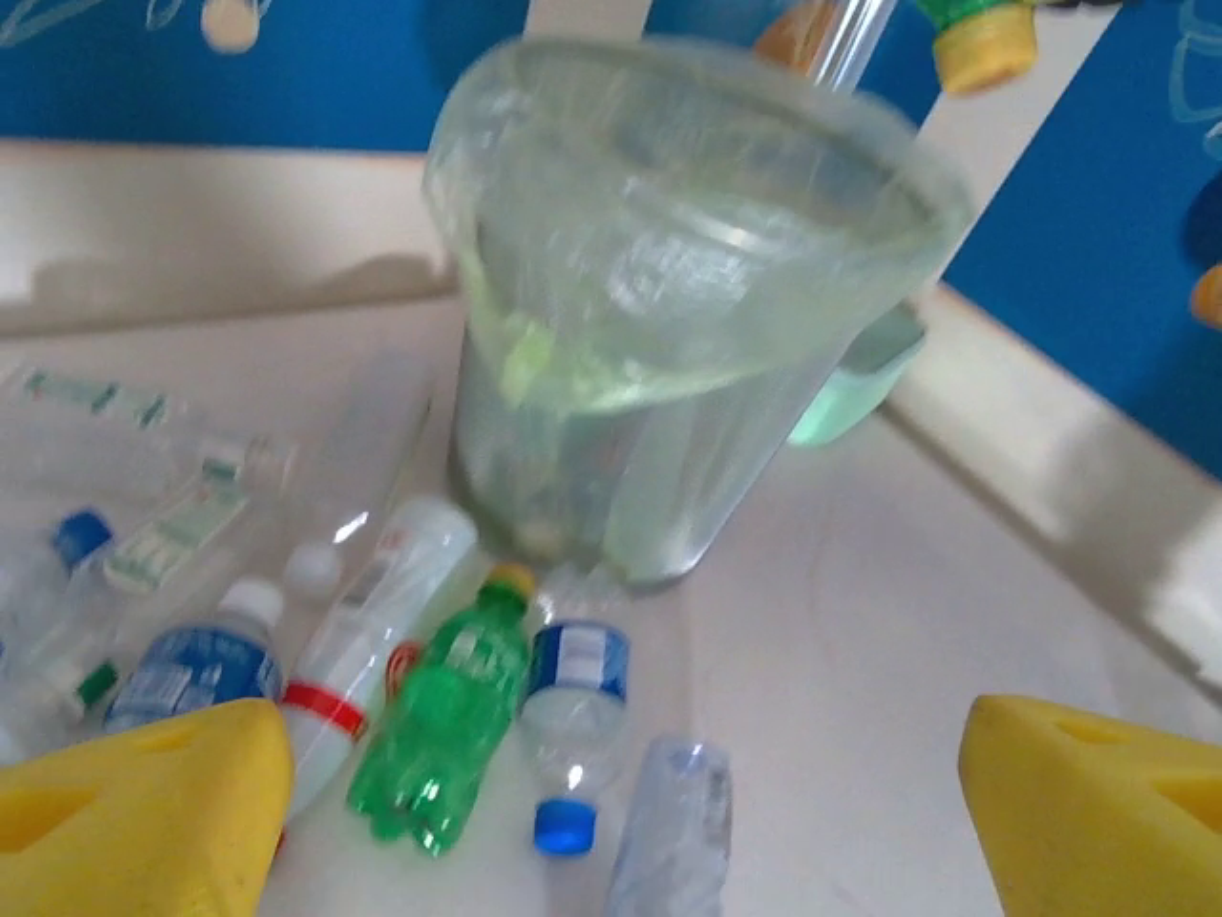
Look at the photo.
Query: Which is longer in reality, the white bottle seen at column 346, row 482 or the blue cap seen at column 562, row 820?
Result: the white bottle
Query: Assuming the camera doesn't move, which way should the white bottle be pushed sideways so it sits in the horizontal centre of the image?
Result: right
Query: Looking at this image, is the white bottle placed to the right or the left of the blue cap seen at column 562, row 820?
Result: left
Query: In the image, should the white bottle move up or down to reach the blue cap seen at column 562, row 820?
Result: down
